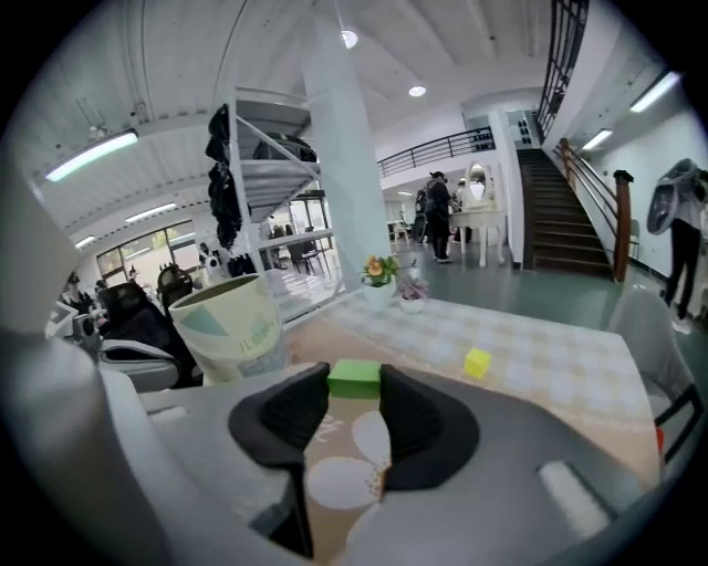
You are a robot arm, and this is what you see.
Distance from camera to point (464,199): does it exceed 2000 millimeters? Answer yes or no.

Yes

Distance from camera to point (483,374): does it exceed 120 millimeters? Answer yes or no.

Yes

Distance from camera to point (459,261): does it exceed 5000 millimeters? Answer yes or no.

No

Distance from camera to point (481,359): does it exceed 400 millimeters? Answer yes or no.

No

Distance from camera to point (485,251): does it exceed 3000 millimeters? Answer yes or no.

No

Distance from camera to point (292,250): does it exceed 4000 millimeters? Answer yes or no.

No

